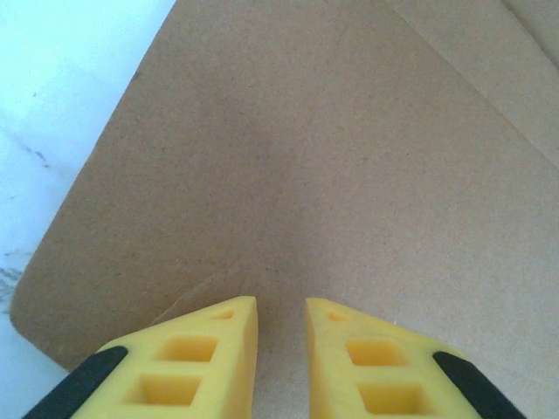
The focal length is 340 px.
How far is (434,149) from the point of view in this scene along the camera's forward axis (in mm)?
138

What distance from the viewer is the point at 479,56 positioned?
152 millimetres

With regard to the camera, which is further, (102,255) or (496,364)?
(496,364)

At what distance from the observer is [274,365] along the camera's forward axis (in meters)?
0.102

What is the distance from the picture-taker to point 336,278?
0.115 meters

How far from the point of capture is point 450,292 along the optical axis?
0.137 metres

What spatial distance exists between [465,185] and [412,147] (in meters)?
0.033

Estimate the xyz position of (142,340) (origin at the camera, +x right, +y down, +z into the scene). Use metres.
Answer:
(-0.027, 0.026, 0.067)

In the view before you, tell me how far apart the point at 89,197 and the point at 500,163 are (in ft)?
0.548

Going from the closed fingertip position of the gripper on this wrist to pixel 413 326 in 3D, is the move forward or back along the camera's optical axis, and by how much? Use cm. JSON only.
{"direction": "forward", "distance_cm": 3.2}

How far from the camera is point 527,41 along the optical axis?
17.0 centimetres

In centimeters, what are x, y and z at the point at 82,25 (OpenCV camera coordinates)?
(-4.6, -4.3, 8.0)

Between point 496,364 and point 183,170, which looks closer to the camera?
point 183,170

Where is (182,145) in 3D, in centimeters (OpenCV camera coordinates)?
(-2.6, -1.7, 9.4)

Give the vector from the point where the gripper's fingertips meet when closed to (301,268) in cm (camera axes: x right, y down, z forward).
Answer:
(0.7, -1.0, 1.5)

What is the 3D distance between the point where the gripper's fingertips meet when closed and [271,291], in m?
0.011

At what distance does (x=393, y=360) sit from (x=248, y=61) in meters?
0.089

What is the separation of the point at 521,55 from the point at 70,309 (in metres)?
0.215

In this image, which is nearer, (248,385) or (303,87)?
(248,385)

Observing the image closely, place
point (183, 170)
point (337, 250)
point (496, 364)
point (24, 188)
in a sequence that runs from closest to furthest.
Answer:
point (24, 188) → point (183, 170) → point (337, 250) → point (496, 364)

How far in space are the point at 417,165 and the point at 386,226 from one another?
1.13 inches

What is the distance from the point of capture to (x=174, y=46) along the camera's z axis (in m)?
0.092

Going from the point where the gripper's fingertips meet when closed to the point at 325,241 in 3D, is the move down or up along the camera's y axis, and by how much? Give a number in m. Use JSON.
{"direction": "up", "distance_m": 0.019}

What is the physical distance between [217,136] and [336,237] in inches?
2.03

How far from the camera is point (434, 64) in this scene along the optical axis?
138mm

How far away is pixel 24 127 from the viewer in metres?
0.074

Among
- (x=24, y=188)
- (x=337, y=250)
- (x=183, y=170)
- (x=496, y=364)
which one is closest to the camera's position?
(x=24, y=188)
